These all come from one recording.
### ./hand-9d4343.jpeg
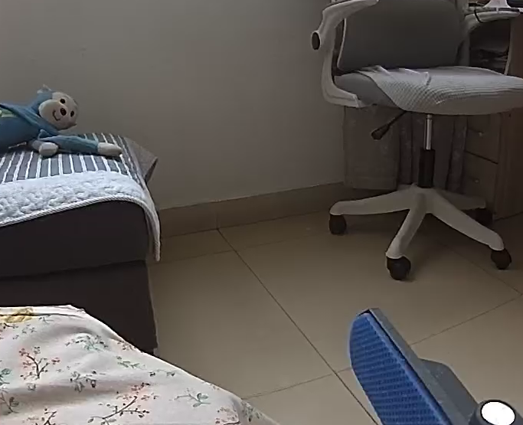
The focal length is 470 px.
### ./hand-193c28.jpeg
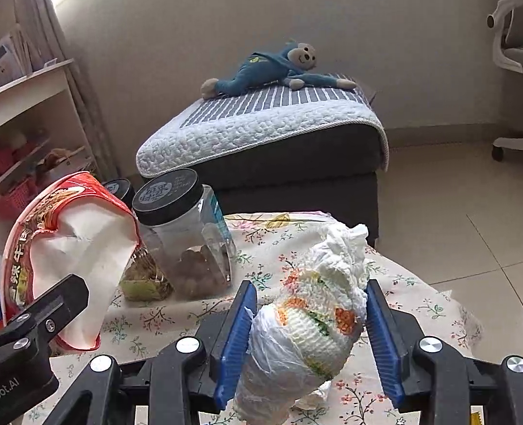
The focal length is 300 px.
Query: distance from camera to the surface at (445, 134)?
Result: 1.10 m
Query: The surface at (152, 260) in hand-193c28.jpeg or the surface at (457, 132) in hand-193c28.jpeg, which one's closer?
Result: the surface at (152, 260) in hand-193c28.jpeg
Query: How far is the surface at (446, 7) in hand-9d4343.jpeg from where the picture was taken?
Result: 1.31 m
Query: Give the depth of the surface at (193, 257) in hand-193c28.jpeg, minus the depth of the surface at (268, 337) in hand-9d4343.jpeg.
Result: -0.61 m
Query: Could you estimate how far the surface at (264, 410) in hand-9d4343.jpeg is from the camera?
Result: 0.77 m
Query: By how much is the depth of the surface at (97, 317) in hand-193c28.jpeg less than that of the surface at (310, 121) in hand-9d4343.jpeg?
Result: 1.38 m
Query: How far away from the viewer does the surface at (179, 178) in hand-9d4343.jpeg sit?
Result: 1.41 m
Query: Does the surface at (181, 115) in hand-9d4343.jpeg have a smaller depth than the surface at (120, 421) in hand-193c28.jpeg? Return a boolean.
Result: false
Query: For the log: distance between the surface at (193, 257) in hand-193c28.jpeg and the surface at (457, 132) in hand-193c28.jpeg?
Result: 1.24 m
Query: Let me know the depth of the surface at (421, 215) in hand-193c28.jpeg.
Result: 0.80 m
